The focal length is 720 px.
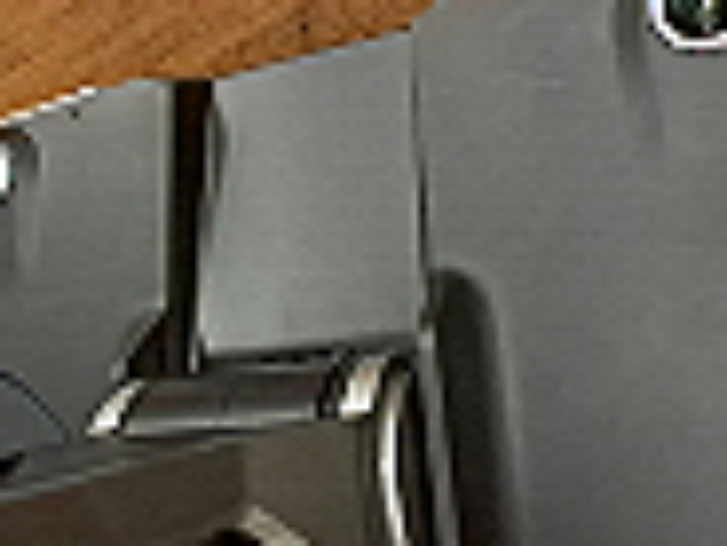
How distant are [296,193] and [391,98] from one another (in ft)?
0.316

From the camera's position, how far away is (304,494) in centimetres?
29.1

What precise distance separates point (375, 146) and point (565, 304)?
0.604 feet

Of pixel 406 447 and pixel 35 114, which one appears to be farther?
pixel 35 114

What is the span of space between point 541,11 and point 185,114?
0.895ft

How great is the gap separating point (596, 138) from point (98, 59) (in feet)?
2.284

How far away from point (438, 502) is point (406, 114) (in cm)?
26.8

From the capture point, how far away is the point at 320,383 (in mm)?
357

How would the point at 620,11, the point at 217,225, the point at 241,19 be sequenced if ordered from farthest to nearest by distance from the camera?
the point at 241,19, the point at 217,225, the point at 620,11

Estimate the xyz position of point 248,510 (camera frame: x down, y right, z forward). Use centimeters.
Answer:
(8.6, -4.1, 26.0)

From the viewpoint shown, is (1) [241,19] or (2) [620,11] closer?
(2) [620,11]

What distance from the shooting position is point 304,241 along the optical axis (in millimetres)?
511

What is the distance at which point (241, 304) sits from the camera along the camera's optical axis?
20.25 inches

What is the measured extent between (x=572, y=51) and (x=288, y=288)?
24.3 centimetres

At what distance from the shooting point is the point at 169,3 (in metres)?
0.851

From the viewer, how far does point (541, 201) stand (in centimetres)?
42.3

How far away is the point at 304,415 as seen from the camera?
34.3 centimetres

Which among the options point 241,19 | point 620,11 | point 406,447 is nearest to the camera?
point 406,447

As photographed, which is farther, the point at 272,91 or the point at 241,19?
the point at 241,19

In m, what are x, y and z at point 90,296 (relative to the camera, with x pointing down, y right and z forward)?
(0.018, -0.201, 0.535)

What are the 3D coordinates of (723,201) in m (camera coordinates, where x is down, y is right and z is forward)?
(-0.039, 0.199, 0.389)

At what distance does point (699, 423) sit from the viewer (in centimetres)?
37.2

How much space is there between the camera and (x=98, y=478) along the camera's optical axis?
193 mm
